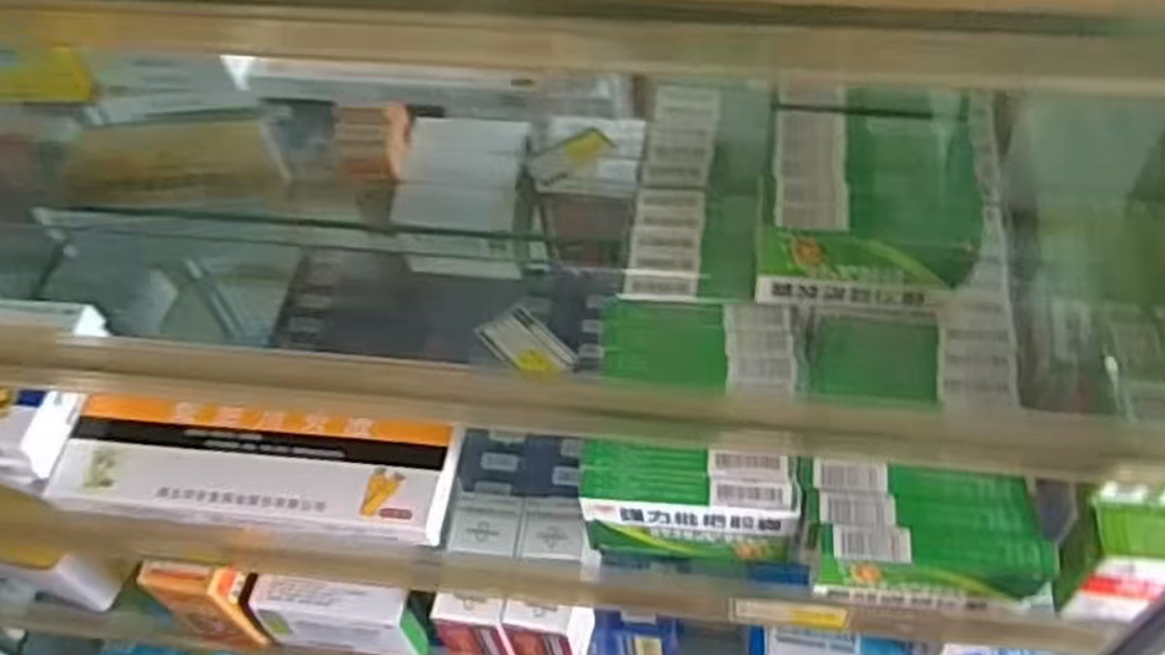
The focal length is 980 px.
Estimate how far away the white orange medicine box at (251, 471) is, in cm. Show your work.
Opposite edges: (63, 447), (454, 489)
Physical span ≈ 25.9 cm
Span in pixels = √((454 - 63)² + (489 - 447)²) = 393 px
Depth = focal length × physical span / span in pixels = 980 × 25.9 / 393 = 64.6 cm
